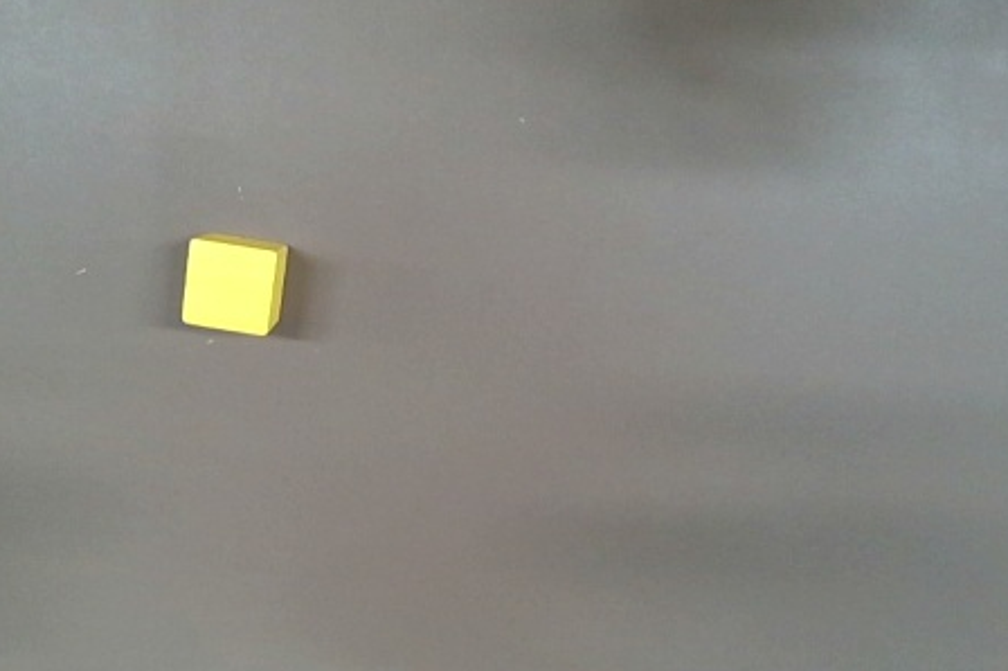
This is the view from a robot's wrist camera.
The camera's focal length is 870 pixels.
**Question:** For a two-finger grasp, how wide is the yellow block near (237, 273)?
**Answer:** approximately 54 mm

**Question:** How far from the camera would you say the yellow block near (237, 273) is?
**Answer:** approximately 491 mm

